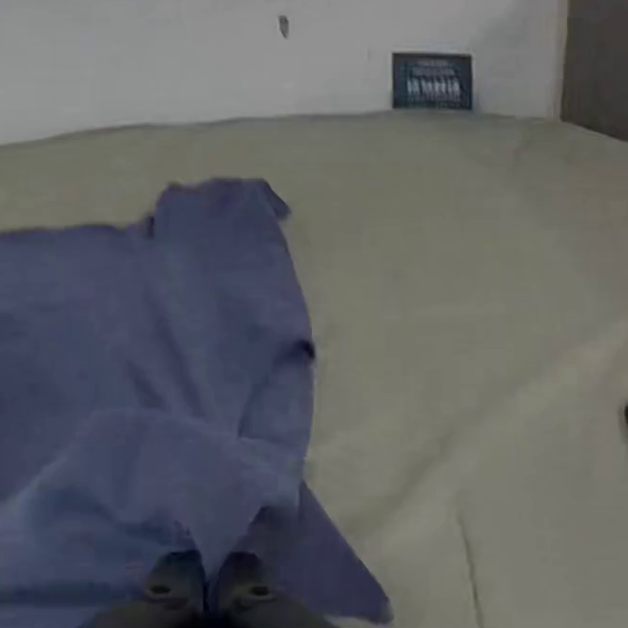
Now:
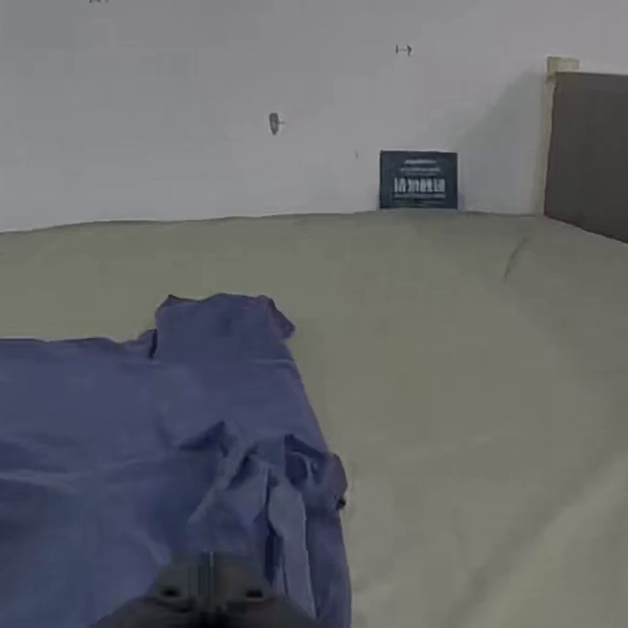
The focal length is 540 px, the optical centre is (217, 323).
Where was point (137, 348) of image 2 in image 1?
[136, 231]
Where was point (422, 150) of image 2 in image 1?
[436, 52]
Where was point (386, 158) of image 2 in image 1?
[399, 59]
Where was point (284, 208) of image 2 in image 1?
[296, 110]
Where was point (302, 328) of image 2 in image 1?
[297, 211]
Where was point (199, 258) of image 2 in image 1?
[205, 154]
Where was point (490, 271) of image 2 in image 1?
[494, 165]
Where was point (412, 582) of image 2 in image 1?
[378, 435]
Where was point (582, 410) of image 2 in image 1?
[572, 291]
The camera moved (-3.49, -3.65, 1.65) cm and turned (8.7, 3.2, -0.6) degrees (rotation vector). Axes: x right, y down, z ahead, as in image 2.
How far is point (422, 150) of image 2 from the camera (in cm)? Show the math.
Match in image 1: (436, 52)
Lens distortion: too large to triangulate
Depth ≈ 106.3 cm
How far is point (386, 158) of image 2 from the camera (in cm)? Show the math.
Match in image 1: (399, 59)
Lens distortion: too large to triangulate
Depth ≈ 107.3 cm
